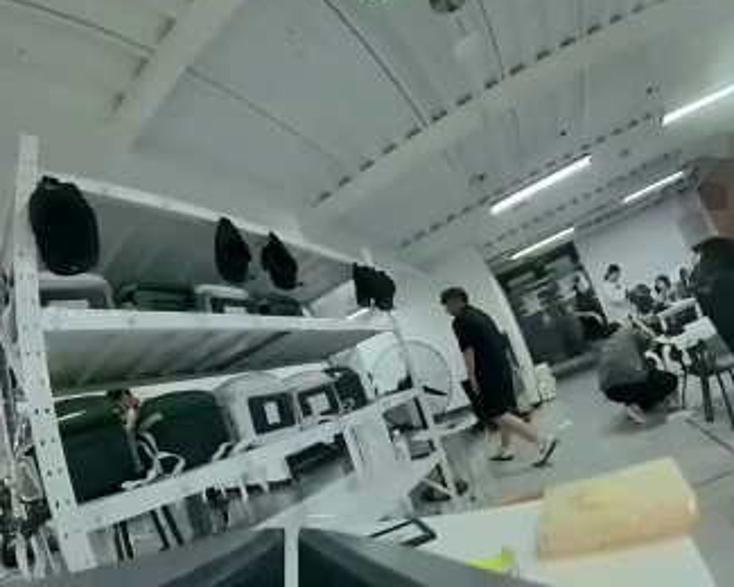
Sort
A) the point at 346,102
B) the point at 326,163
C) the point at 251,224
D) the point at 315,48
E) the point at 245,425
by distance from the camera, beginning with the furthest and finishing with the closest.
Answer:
1. the point at 326,163
2. the point at 346,102
3. the point at 315,48
4. the point at 251,224
5. the point at 245,425

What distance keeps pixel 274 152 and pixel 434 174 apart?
1.752 meters

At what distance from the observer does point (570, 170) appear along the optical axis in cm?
347.9

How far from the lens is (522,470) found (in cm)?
275.0

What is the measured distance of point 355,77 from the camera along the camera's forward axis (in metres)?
2.141

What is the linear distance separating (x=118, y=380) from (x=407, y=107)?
2.650 meters

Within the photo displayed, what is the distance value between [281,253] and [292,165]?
1.587 meters

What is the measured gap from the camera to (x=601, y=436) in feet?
8.993

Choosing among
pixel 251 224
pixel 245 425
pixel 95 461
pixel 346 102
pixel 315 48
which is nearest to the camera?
pixel 95 461

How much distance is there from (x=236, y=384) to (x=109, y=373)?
48.0 cm

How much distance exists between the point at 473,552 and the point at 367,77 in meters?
2.516

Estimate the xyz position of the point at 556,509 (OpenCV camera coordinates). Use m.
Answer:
(0.313, 0.316, 0.452)

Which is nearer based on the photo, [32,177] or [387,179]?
[32,177]

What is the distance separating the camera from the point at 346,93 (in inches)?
88.06

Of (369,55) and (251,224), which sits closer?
(251,224)

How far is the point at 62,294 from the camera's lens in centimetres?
71.6

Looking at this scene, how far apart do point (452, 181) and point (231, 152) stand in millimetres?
2429

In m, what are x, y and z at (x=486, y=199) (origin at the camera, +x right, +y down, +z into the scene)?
(1.575, -1.240, 4.566)

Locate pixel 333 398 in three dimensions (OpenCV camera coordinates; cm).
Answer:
(-14.7, 48.0, 151.5)

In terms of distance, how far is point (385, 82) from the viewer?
7.476ft

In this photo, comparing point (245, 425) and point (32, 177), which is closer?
point (32, 177)

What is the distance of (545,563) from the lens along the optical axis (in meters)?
0.376

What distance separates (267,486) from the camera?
12.840ft
